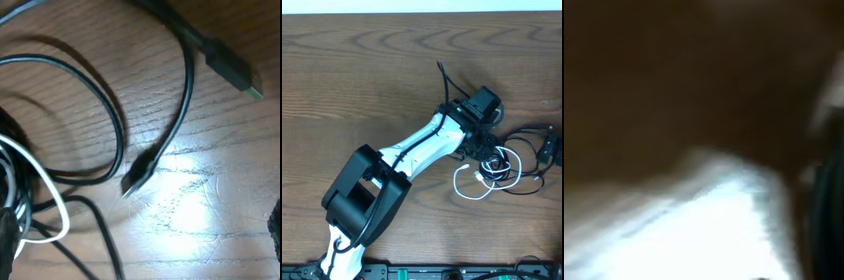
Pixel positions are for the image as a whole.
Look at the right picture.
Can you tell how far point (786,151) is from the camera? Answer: 121 mm
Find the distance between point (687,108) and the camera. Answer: 116 mm
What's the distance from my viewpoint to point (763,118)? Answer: 119 mm
